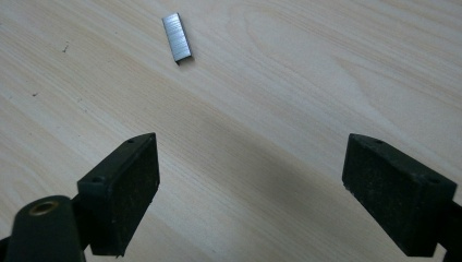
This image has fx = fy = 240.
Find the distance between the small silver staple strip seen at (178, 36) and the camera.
It's roughly 164 mm from the lens.

